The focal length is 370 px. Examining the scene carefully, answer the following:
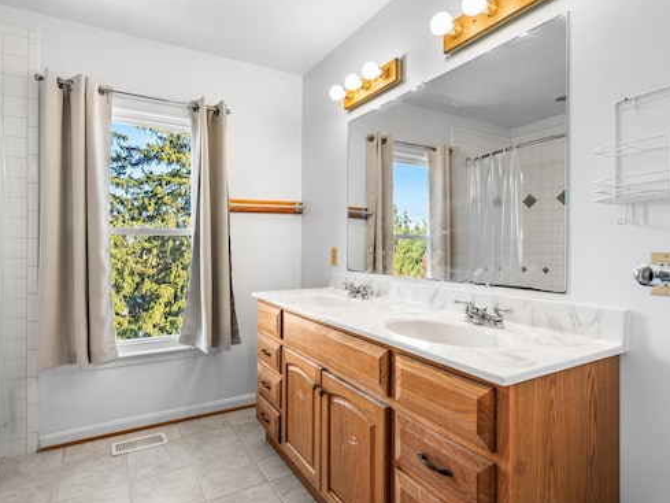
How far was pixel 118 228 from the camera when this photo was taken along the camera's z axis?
2.26m

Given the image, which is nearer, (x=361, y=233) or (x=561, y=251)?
(x=561, y=251)

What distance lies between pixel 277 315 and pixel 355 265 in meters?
0.61

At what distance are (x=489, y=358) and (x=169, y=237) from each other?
213 cm

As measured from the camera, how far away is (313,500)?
1701 millimetres

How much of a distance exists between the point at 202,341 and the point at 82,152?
50.7 inches

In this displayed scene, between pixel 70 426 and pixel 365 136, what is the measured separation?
2428 millimetres

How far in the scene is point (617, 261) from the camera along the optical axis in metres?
1.22

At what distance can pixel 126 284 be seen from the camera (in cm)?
232

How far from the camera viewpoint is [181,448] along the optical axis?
81.2 inches

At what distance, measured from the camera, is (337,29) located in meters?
2.27

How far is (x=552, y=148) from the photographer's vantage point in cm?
137

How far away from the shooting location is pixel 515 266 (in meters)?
1.49

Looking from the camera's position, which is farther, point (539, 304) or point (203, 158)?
point (203, 158)

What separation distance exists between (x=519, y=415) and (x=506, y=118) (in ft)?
3.61

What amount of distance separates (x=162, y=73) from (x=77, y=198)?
990mm

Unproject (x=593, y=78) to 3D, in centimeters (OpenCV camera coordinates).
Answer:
(81, -54, 126)

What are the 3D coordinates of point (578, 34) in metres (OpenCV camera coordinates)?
(0.78, -0.70, 1.30)

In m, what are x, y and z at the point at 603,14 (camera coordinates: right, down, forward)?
(0.82, -0.73, 1.24)

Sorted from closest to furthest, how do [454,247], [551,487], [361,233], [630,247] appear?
[551,487]
[630,247]
[454,247]
[361,233]

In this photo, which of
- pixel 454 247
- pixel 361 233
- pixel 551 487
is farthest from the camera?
pixel 361 233

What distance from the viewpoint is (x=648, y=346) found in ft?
3.78
